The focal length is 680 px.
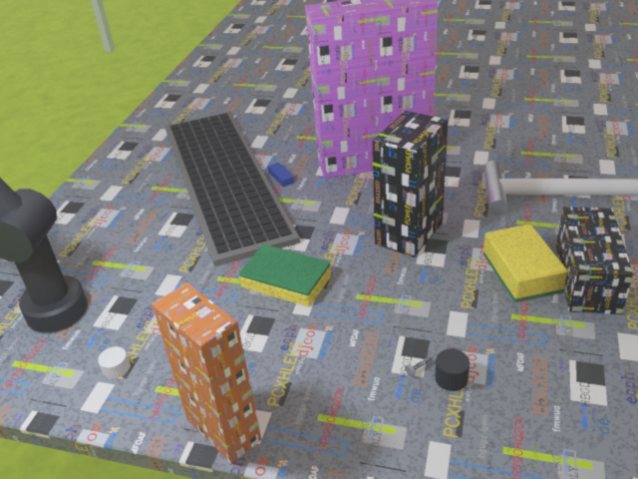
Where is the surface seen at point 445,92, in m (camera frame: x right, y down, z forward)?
(0.249, -0.291, 1.339)

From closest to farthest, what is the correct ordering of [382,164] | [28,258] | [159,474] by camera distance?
[28,258] < [382,164] < [159,474]

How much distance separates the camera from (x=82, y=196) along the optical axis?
113.6 centimetres

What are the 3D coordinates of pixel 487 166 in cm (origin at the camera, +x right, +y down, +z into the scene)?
(26.8, -11.6, 107.6)

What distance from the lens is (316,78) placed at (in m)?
1.014

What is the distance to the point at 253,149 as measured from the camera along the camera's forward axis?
3.995 ft

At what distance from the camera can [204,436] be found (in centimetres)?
73.4

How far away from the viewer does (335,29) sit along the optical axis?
0.973 meters

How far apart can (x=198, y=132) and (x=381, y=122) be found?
363 millimetres

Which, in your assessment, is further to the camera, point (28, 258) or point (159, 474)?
point (159, 474)

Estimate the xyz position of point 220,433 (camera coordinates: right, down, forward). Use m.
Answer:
(-0.099, 0.196, 0.682)

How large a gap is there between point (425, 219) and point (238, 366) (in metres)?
0.397

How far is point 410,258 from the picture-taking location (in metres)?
0.948

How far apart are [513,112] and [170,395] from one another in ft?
2.706

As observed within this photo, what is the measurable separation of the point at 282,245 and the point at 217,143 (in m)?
0.318

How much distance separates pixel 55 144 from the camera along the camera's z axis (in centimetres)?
276.8

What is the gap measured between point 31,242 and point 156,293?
0.630 feet

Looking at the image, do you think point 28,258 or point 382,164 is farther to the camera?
point 382,164

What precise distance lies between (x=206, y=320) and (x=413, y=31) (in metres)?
0.585

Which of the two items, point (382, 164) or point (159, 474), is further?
point (159, 474)

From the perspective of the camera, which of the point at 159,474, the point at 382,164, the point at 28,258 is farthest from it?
the point at 159,474

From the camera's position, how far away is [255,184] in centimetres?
109.6

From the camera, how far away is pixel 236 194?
1077 millimetres
